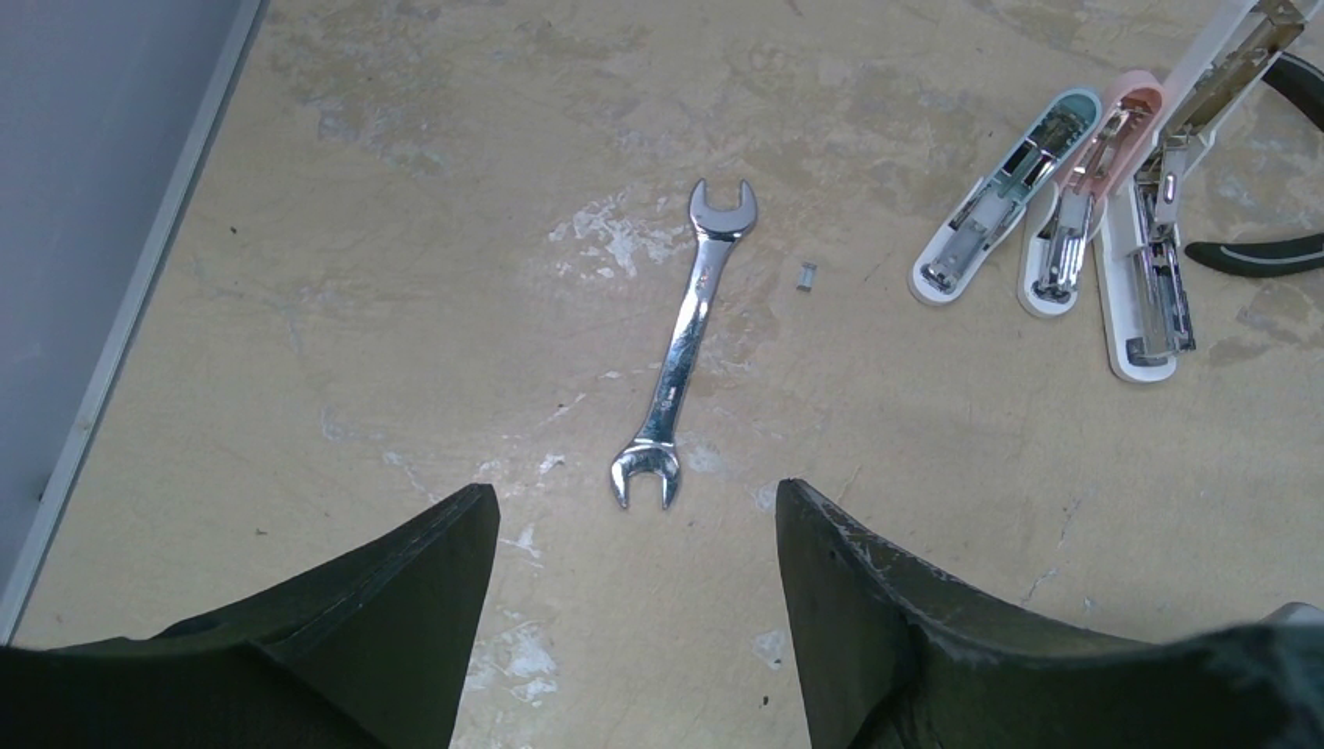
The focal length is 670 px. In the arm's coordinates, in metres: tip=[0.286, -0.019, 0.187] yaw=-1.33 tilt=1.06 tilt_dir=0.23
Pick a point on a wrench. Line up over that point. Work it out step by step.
Wrench: pixel (723, 227)
Going straight down, the gripper lands at: (648, 516)
Error right in the image: about 0.037 m
Error up in the image: about 0.144 m
Image right, in the arm's axes = (cos(yaw), sin(yaw)) = (cos(-1.33), sin(-1.33)) = (0.238, -0.971)
Image up, in the arm's axes = (-sin(yaw), cos(yaw)) = (0.971, 0.238)
Move = error right * image right + error up * image up = 0.037 * (0.238, -0.971) + 0.144 * (0.971, 0.238) = (0.149, -0.002) m
Goal = tip + move = (0.286, -0.019) + (0.149, -0.002) = (0.435, -0.021) m
Length of the move = sqrt(0.149^2 + (-0.002)^2) = 0.149 m
Already lined up (within 0.02 m)? 0.149 >= 0.02, so no
